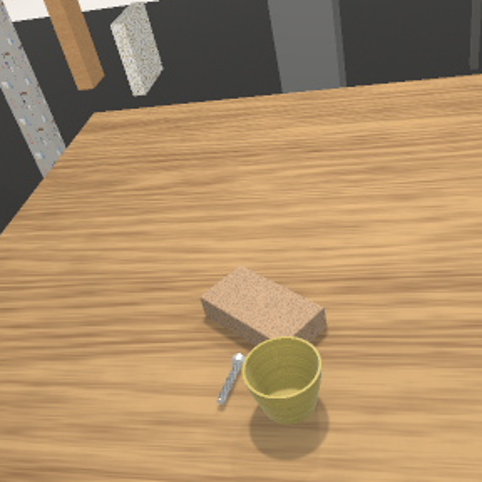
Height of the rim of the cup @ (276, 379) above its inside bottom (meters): 0.049 m
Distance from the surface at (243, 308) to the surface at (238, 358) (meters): 0.059 m
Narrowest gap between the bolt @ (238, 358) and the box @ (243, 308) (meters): 0.022 m
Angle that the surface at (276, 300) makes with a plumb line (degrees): 90°
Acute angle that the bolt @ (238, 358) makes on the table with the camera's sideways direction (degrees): 69°
